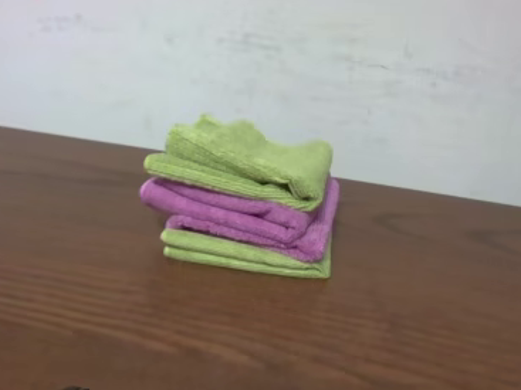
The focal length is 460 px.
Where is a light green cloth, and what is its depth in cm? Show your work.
Location: (222, 158)
Edge pixels: (167, 141), (327, 178)
Apparent size = √((327 − 167)² + (178 − 141)²) = 164 px
True size ≈ 14.5 cm
Depth = focal length × true size / apparent size = 460 × 14.5 / 164 = 40.7 cm
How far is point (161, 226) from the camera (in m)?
0.472
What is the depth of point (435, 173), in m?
0.646
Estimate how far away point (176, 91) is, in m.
0.638
